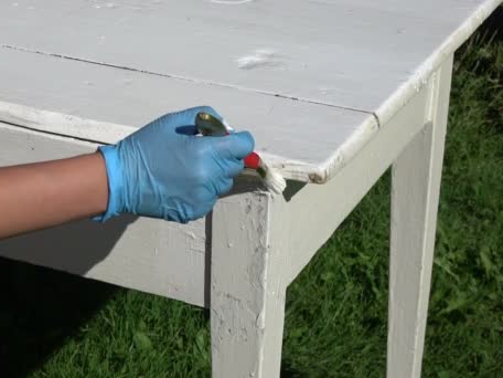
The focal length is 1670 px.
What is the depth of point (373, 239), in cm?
315.2
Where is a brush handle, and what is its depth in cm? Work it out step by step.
Pixel: (222, 129)
Edge pixels: (196, 115), (259, 165)
Span in the image = sqrt((259 - 196)**2 + (165 - 115)**2) = 80 px
Real span ~ 7.7 cm
Distance from the camera = focal length * real span / span in the image = 1670 * 7.7 / 80 = 160.7 cm
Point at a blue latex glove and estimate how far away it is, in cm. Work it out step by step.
Pixel: (172, 168)
Edge pixels: (109, 187), (253, 145)
Span in the image = sqrt((253 - 109)**2 + (187 - 145)**2) = 150 px
Real span ~ 14.6 cm
Distance from the camera = focal length * real span / span in the image = 1670 * 14.6 / 150 = 162.5 cm
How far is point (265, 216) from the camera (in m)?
1.648
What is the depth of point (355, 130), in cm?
165.2
